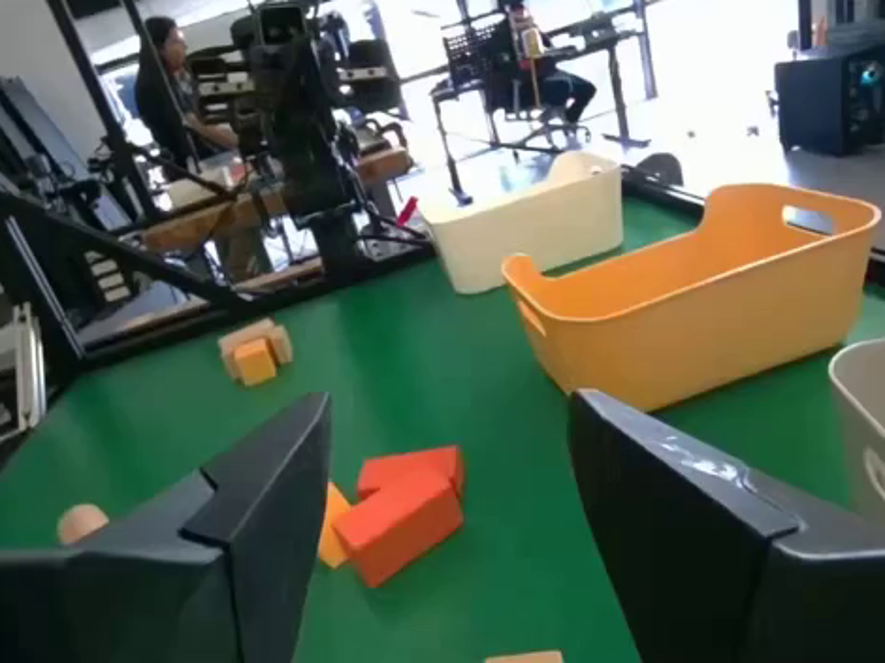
How far are you from the orange bin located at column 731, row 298? Measure from the fingertips. Answer in centimeters. Format: JSON
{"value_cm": 27.1}
Which side would I find the yellow-orange block located at column 332, row 556 on relative to my fingers, left or right? Format: JSON
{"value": "left"}
Quick one: in the hand's frame, is the yellow-orange block located at column 332, row 556 up or down from the tool line, and how far, in centimeters? Format: JSON Positive means down.
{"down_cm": 17.8}
